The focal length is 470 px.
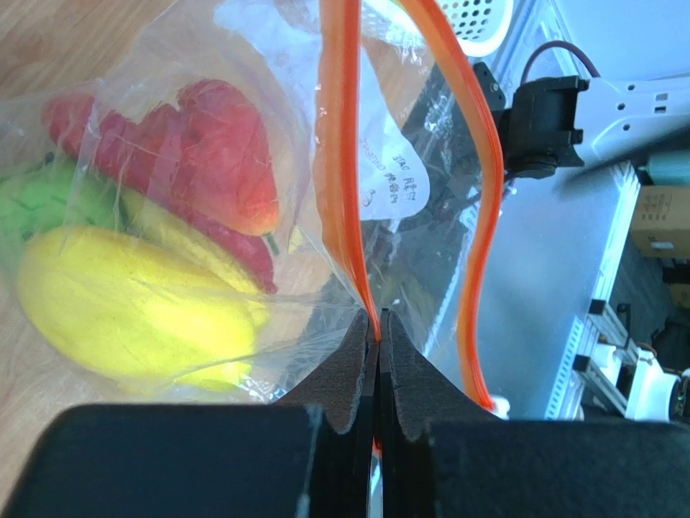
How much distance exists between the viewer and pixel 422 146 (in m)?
0.495

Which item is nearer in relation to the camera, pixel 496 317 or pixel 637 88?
pixel 637 88

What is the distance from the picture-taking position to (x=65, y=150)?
0.869 feet

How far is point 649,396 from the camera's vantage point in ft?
2.892

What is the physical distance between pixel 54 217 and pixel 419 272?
34.6 cm

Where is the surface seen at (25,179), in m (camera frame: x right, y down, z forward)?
(-0.166, -0.041, 0.256)

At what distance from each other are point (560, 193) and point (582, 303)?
216 millimetres

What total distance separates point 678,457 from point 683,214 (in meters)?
3.543

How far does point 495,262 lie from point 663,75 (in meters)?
0.426

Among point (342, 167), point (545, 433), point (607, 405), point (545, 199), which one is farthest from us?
point (607, 405)

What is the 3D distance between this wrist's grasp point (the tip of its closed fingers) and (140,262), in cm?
13.3

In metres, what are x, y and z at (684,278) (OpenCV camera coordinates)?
(2.687, 0.155, 3.465)

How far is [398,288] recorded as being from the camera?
48.4 centimetres

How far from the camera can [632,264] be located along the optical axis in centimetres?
307.1

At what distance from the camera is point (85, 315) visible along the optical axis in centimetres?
22.5

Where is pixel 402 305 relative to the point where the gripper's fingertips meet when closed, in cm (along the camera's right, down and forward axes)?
(5.1, 2.8, 34.0)

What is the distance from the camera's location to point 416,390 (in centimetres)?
8.3

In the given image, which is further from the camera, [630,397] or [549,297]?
[630,397]

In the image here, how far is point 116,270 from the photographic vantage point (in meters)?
0.222

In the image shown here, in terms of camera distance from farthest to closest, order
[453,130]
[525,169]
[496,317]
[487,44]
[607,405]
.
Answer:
[607,405]
[496,317]
[453,130]
[525,169]
[487,44]

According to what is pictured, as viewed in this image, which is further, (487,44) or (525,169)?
(525,169)

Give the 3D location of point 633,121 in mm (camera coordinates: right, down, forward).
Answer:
(240, -114, 369)

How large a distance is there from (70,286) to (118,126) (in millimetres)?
101

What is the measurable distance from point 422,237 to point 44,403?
0.354m

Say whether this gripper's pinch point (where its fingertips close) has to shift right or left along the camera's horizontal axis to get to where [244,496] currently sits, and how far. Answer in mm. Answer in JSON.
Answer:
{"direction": "left", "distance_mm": 17}

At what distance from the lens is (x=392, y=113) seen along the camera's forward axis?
0.470m

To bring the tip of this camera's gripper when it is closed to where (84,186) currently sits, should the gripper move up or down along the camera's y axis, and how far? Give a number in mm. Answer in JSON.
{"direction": "up", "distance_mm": 57}
